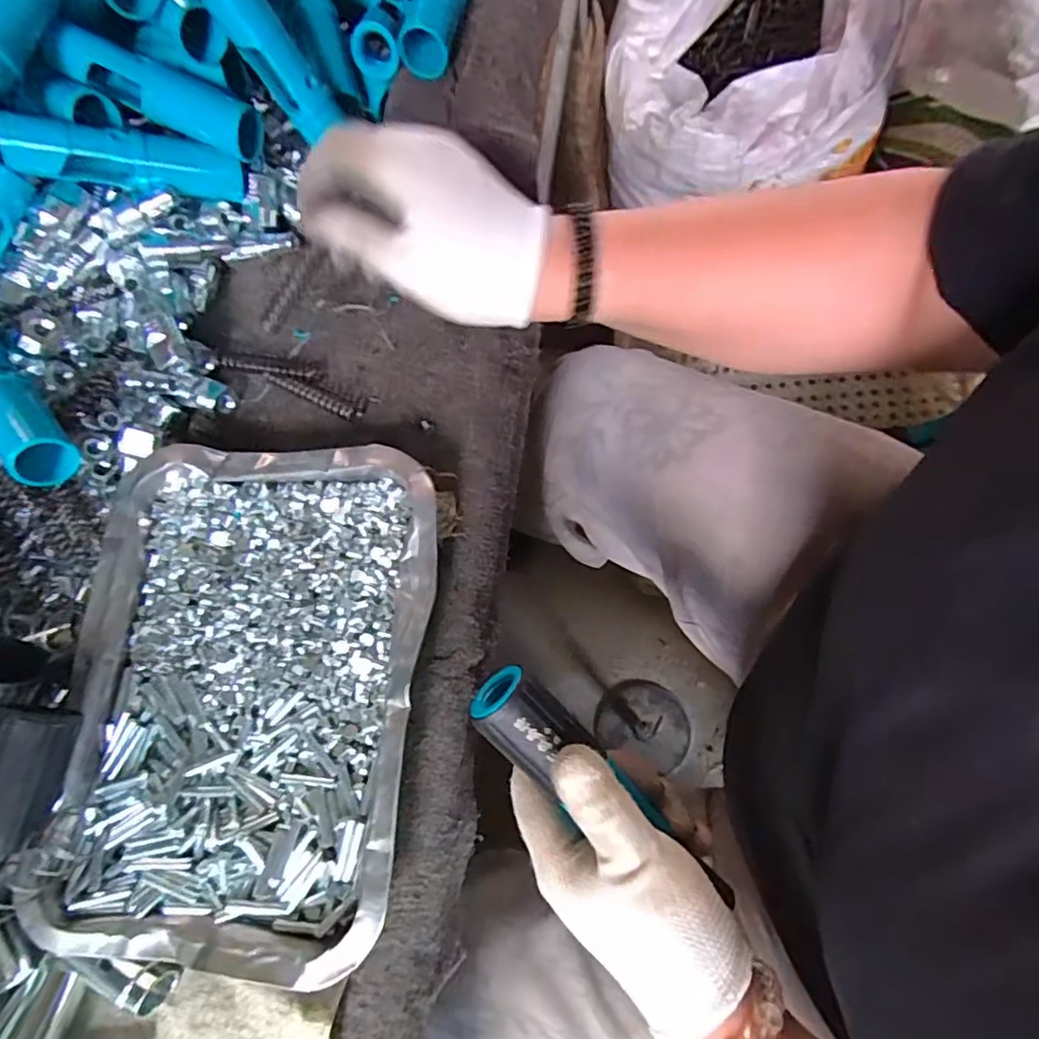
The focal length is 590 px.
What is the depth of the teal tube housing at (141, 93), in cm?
35.6
